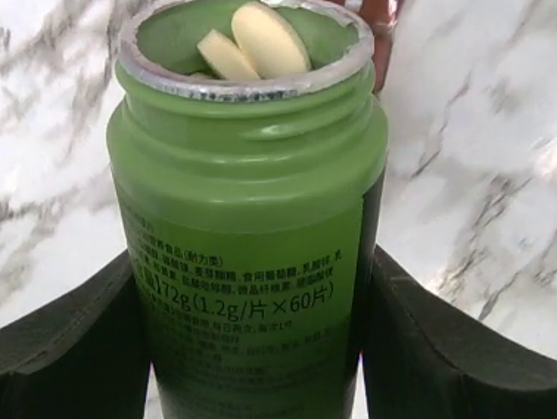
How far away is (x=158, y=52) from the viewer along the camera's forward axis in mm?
101

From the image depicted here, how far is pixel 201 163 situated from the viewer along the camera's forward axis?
3.36 inches

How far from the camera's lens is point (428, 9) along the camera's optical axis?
26.5 cm

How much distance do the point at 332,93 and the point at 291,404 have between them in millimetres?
65

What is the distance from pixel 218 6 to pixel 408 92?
180 millimetres

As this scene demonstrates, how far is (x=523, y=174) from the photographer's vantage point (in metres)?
0.269

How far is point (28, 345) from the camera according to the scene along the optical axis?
85mm

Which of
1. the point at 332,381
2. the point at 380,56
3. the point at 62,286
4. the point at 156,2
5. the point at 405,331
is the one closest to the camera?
the point at 405,331

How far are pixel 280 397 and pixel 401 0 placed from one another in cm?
19.7

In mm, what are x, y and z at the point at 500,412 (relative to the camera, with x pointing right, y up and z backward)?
(20, -18, -52)

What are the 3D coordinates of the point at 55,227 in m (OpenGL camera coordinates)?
(-0.116, -0.009, -0.301)

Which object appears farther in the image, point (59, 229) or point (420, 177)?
point (59, 229)

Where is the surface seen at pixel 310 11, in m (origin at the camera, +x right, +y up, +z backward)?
(0.006, 0.036, -0.104)

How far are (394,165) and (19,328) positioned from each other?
211mm

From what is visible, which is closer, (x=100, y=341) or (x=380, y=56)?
(x=100, y=341)

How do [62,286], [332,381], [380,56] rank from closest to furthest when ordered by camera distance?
[332,381]
[380,56]
[62,286]

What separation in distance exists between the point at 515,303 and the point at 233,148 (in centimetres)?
23.2

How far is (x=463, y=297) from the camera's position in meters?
0.279

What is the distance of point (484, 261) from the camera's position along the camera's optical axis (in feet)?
0.904

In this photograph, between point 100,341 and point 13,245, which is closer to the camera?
point 100,341

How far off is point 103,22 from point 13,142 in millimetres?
78

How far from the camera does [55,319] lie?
0.315ft

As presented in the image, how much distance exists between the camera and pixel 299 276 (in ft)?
0.317
